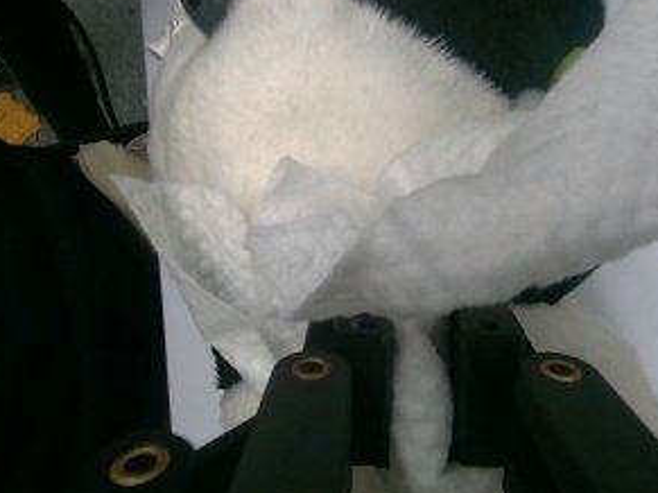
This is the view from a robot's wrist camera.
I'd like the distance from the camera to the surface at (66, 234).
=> 12.5 in.
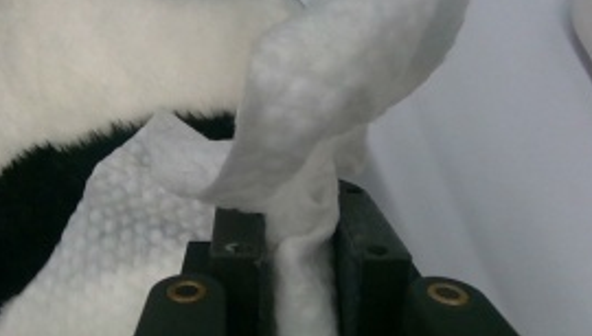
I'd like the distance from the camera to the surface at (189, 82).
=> 4.7 in.
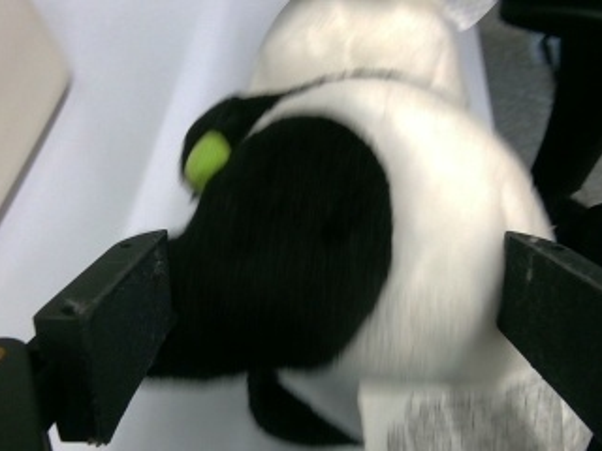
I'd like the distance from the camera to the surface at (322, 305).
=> 4.3 in.
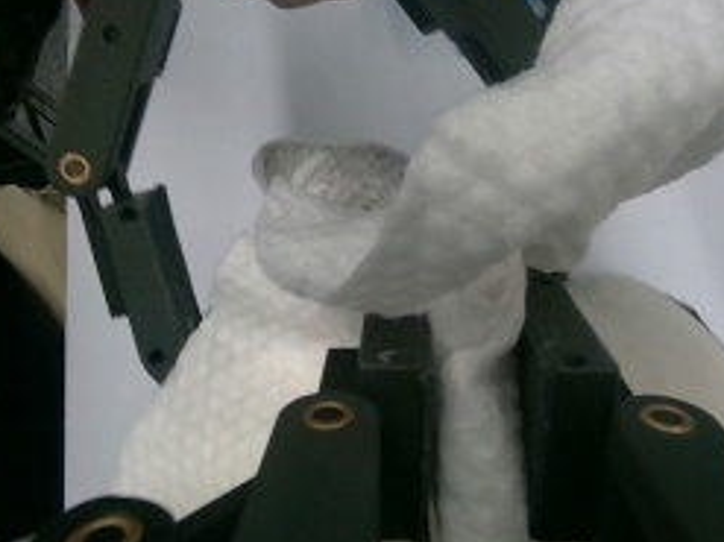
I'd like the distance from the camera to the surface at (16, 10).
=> 4.5 in.
